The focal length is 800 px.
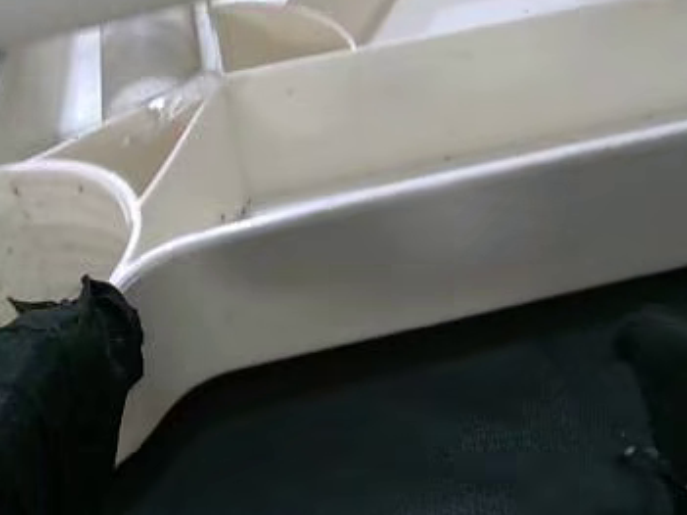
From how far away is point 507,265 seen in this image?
15.4 centimetres

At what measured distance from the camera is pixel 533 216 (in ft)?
0.482

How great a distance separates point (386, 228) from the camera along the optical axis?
0.459ft

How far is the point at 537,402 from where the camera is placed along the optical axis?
0.147m

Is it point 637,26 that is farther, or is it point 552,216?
point 637,26

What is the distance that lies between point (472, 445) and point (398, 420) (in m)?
0.014

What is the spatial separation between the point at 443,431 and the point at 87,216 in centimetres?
8.0

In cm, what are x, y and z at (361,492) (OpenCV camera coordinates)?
(0.3, 4.0, 13.7)

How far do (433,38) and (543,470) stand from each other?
0.098m

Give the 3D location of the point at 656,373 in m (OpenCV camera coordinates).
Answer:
(0.040, 0.015, 0.103)

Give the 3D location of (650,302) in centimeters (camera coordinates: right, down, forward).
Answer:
(6.2, 0.9, 16.2)

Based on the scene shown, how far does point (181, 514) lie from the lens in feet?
0.450

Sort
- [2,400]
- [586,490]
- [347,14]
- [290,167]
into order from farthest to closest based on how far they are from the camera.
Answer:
[347,14] > [290,167] > [586,490] > [2,400]

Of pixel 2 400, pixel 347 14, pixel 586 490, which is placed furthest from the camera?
pixel 347 14

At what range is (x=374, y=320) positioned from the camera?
15.6 centimetres

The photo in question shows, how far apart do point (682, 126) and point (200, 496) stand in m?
0.106

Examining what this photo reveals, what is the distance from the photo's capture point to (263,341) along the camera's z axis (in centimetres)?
15.3

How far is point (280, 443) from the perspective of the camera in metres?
0.146

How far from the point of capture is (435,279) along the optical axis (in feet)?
0.502

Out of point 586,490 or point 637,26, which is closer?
point 586,490

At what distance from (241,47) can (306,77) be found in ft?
0.090

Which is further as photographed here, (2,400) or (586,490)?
(586,490)

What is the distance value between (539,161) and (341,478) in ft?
0.212
